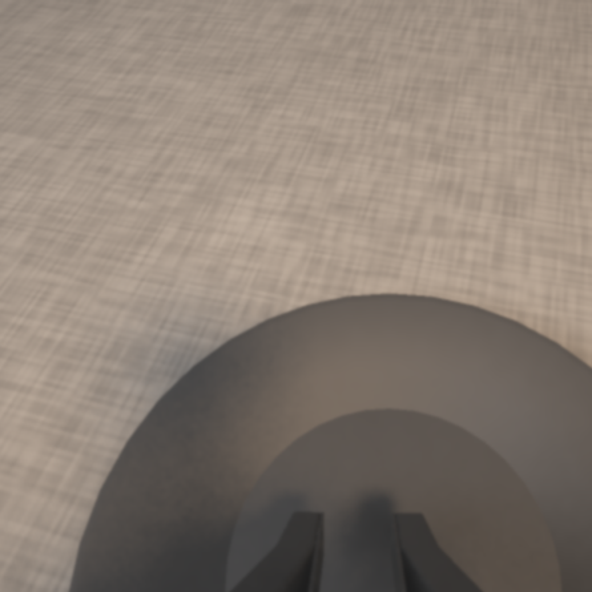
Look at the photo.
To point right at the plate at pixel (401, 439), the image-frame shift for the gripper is up.
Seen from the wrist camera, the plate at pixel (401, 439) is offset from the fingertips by 1.4 cm right.
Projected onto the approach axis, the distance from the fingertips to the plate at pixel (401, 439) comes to 3.6 cm.
